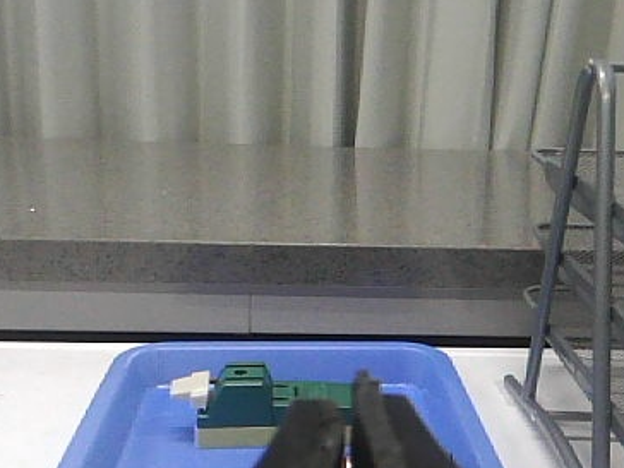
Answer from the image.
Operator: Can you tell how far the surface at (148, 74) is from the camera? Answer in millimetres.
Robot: The surface at (148, 74) sits about 1261 millimetres away.
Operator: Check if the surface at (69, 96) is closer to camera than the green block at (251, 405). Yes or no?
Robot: No.
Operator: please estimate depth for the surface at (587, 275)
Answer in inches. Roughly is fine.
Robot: Depth: 21 inches.
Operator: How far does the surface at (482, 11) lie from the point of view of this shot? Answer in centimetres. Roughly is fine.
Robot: Depth: 124 centimetres.
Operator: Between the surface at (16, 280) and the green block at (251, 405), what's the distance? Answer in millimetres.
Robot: They're about 291 millimetres apart.
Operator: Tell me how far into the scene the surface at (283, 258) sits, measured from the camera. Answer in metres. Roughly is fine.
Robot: 0.74 metres, roughly.
